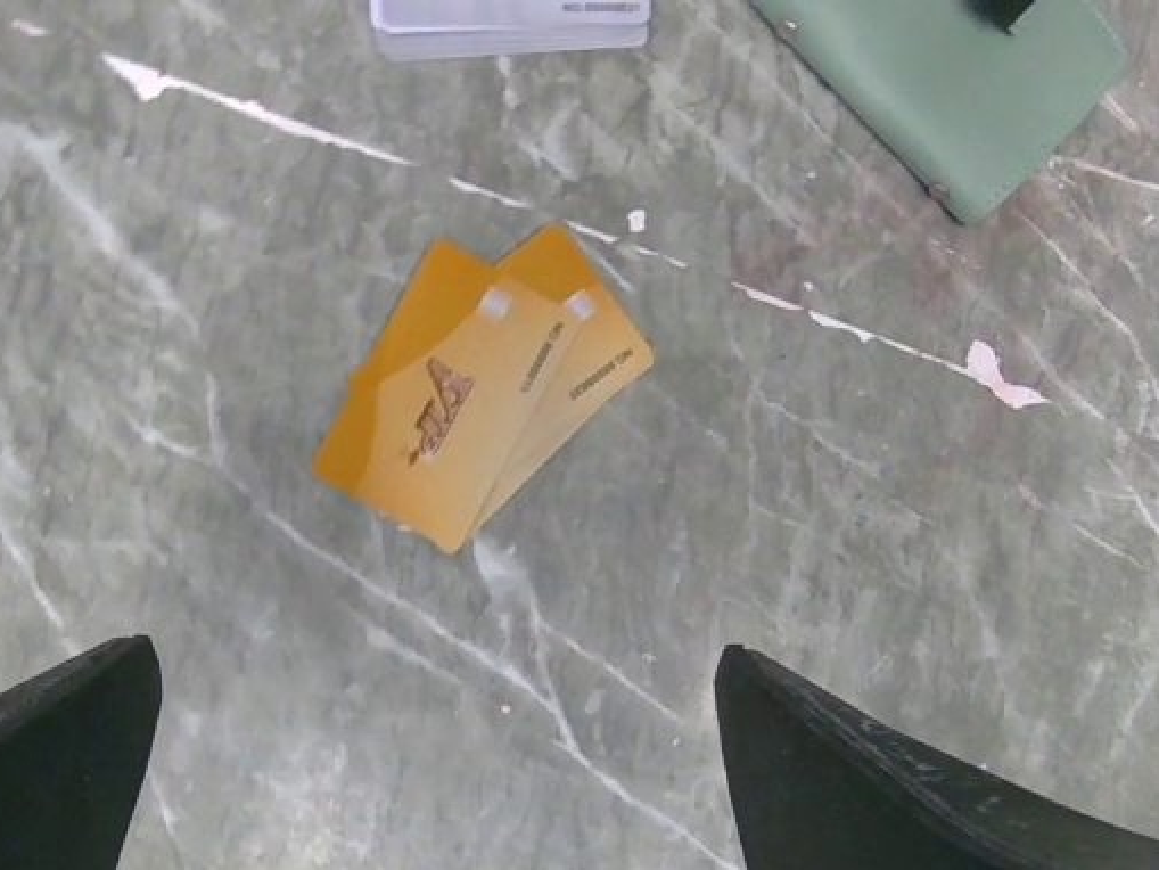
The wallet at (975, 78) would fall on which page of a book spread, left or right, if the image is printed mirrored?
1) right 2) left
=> 2
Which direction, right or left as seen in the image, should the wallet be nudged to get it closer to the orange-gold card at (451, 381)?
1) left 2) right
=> 1
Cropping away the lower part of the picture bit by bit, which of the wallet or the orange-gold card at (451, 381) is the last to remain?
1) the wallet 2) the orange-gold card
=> 1
